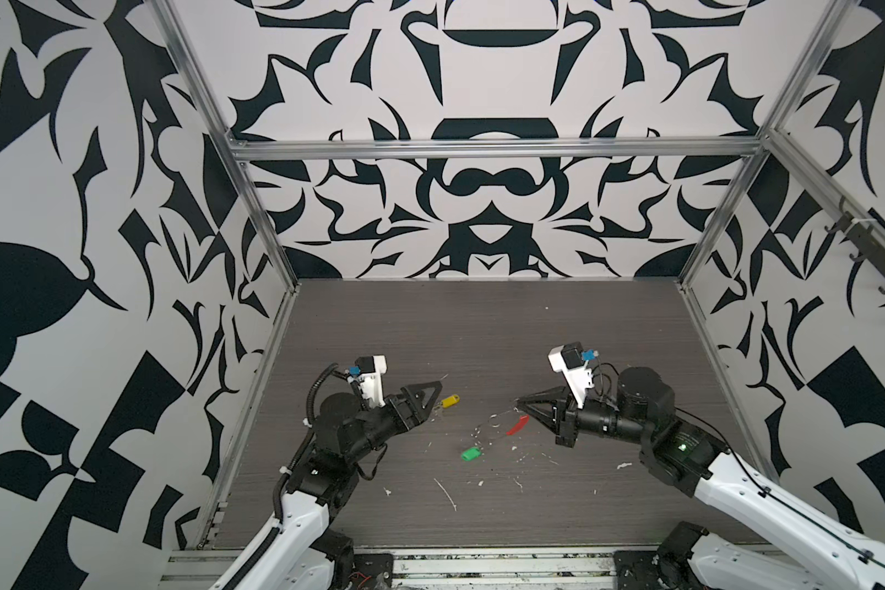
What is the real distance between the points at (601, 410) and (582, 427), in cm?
3.9
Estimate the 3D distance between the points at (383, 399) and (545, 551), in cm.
42.0
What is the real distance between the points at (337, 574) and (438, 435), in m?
0.342
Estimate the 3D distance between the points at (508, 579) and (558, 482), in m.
0.206
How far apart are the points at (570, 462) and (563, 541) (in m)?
0.161
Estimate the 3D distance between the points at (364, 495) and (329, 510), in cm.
5.0
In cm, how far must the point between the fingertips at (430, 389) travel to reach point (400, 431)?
10.4
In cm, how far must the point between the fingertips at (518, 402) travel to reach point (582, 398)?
10.5
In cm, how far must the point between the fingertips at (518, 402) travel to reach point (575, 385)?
10.7
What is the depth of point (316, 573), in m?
0.599
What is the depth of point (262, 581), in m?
0.468
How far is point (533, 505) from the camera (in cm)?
83.6
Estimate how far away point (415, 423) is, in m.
0.679
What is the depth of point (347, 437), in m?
0.611
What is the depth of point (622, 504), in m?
0.840
